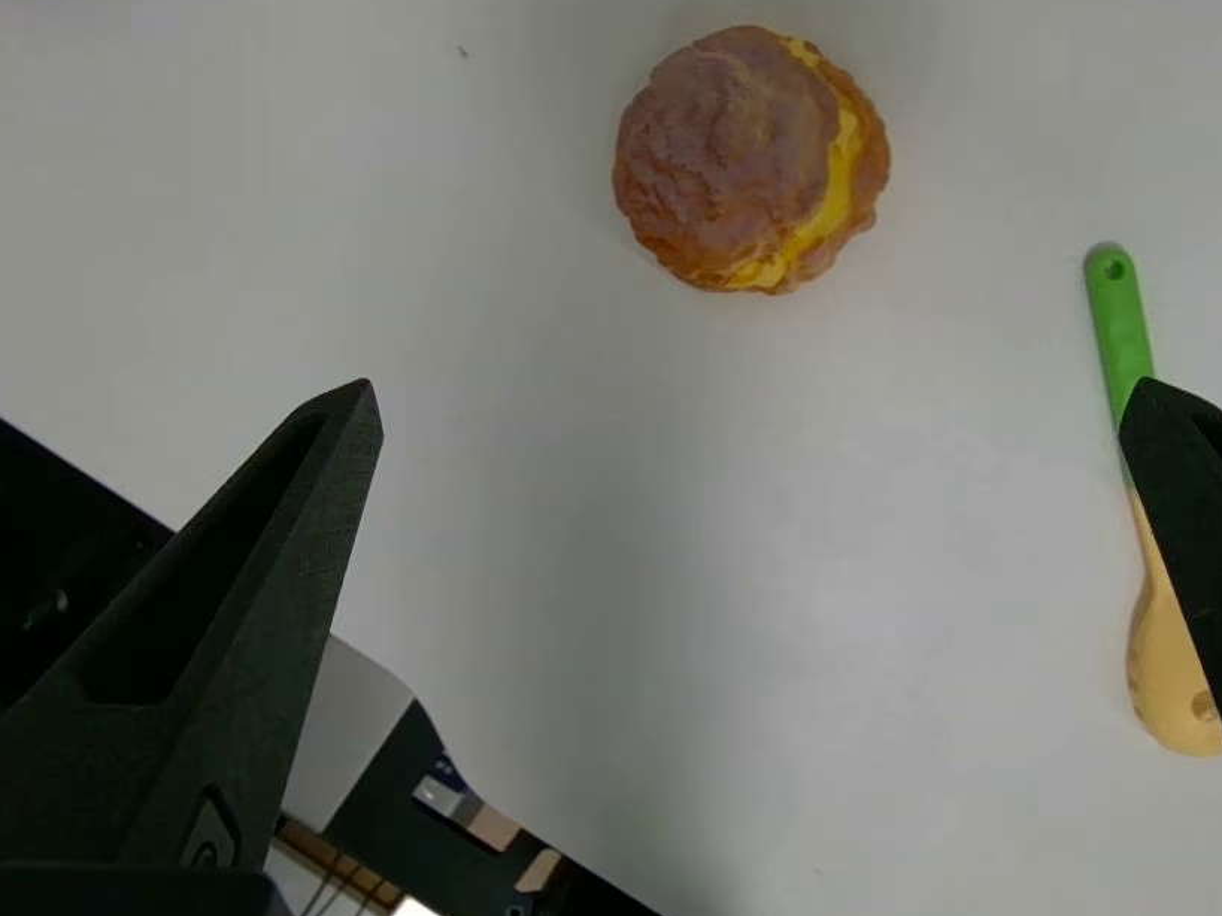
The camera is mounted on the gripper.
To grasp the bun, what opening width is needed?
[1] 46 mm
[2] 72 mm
[2] 72 mm
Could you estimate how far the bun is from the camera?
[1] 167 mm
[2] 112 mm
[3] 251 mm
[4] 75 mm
[3] 251 mm
